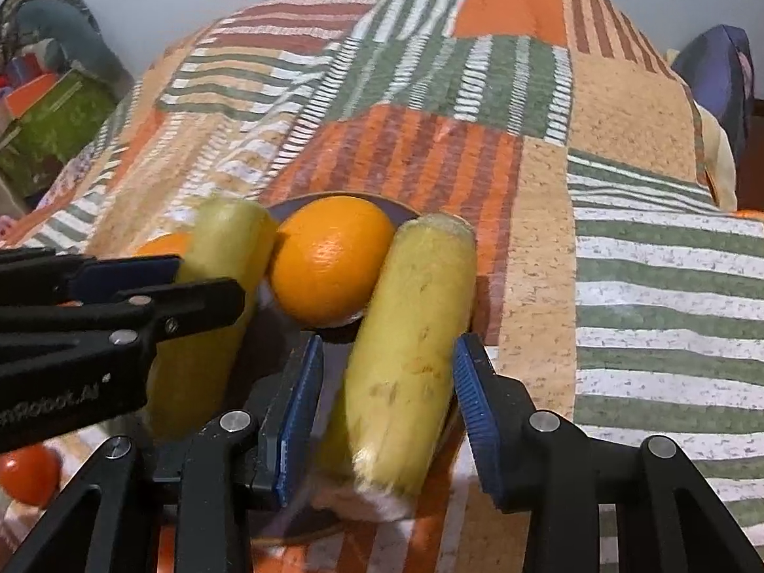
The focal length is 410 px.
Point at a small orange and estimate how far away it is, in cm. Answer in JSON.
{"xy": [327, 264], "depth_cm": 16.4}
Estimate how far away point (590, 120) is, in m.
0.268
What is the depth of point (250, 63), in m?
0.382
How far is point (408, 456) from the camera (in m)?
0.104
